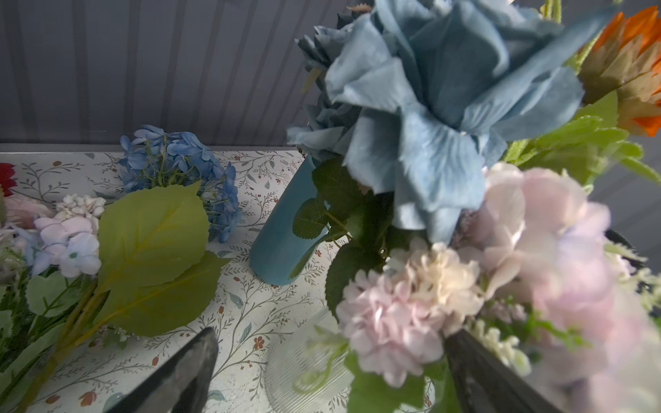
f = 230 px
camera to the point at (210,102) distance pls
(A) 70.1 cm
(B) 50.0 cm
(B) 50.0 cm
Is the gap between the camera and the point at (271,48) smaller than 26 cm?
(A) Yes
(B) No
(B) No
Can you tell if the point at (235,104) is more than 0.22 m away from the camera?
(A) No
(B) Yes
(B) Yes
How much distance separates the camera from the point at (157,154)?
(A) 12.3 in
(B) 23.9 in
(A) 12.3 in
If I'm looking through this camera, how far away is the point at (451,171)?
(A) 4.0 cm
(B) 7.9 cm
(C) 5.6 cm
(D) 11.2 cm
(B) 7.9 cm
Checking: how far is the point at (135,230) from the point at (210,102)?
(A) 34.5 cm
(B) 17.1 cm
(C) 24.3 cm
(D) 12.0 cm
(A) 34.5 cm
